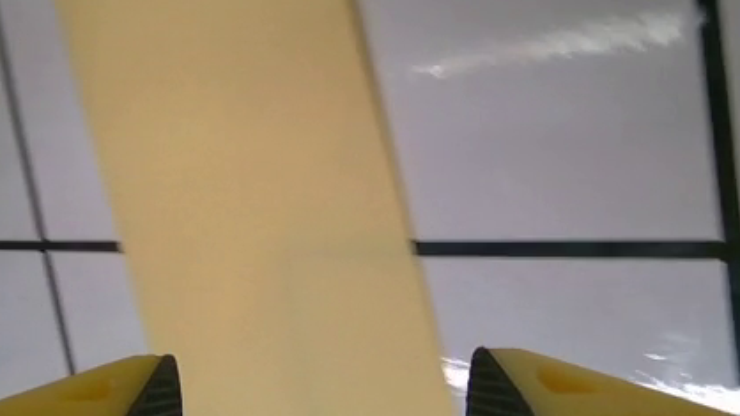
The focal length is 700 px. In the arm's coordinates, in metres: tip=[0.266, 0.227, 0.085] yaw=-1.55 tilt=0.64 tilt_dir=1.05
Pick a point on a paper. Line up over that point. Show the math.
Paper: pixel (222, 105)
Going straight down, the gripper lands at: (494, 247)
Error right in the picture ≈ -0.071 m
Error up in the picture ≈ 0.027 m
Picture right, in the arm's axes = (cos(yaw), sin(yaw)) = (cos(-1.55), sin(-1.55)) = (0.021, -1.000)
Picture up, in the arm's axes = (-sin(yaw), cos(yaw)) = (1.000, 0.021)
Move = error right · picture right + error up · picture up = -0.071 · (0.021, -1.000) + 0.027 · (1.000, 0.021) = (0.026, 0.072) m
New position = tip + move = (0.266, 0.227) + (0.026, 0.072) = (0.292, 0.299) m
Distance to move = √(0.026² + 0.072²) = 0.077 m
Lined up before moving (within 0.02 m)? 0.077 ≥ 0.02, so no
